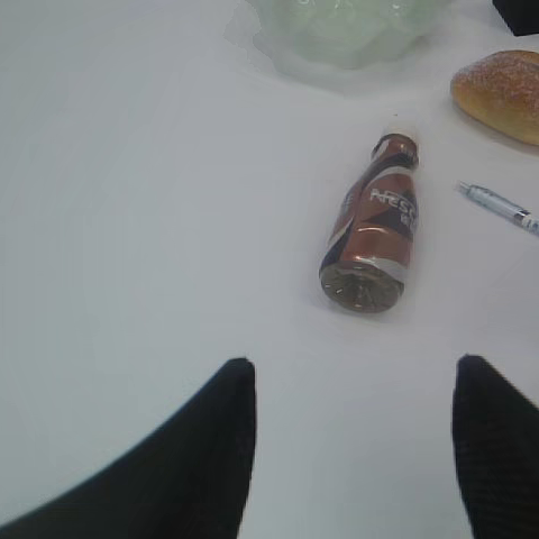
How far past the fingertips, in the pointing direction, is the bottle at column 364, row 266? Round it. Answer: Estimated 22 cm.
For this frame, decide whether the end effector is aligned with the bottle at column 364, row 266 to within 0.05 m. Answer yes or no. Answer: no
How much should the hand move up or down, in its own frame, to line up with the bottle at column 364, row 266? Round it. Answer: It's 6 cm down in the gripper's frame.
